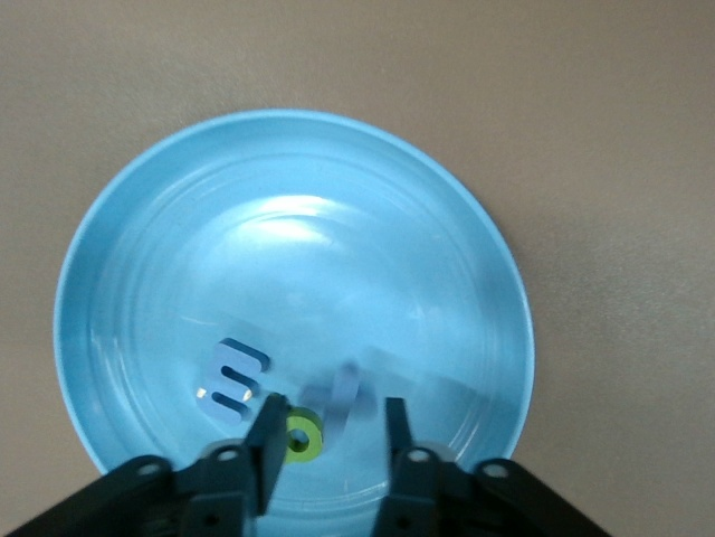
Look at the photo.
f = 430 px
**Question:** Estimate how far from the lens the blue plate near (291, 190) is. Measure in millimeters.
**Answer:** 184 millimeters

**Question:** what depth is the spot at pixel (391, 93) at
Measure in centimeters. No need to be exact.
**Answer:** 18 centimeters

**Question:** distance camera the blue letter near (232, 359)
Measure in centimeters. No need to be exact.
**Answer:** 20 centimeters

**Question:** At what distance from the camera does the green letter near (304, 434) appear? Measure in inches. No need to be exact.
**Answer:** 8 inches

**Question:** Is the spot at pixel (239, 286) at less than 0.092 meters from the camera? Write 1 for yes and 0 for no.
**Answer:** 0

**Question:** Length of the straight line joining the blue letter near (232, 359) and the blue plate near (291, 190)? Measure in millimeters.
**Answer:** 80 millimeters

